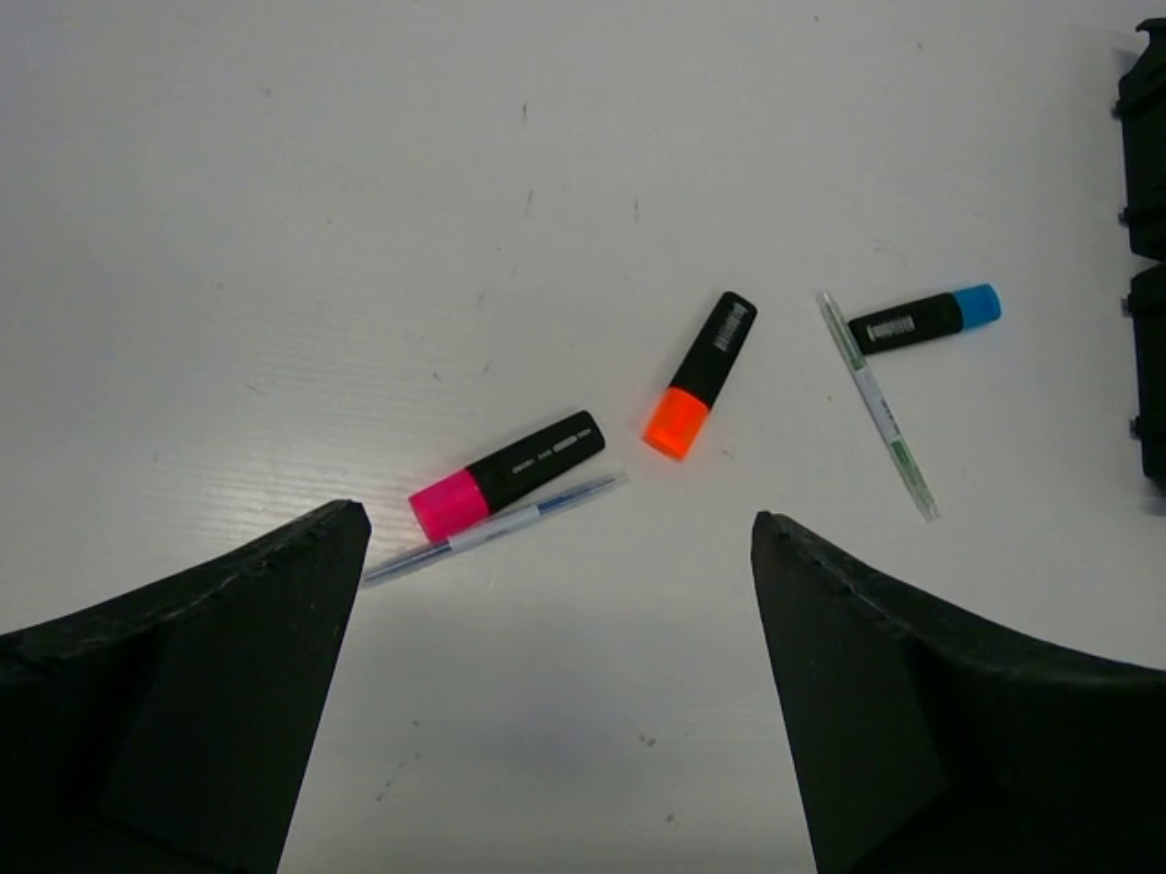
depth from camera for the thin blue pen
~367 millimeters

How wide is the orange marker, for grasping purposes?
~25 millimeters

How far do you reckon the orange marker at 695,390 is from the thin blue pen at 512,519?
~121 millimeters

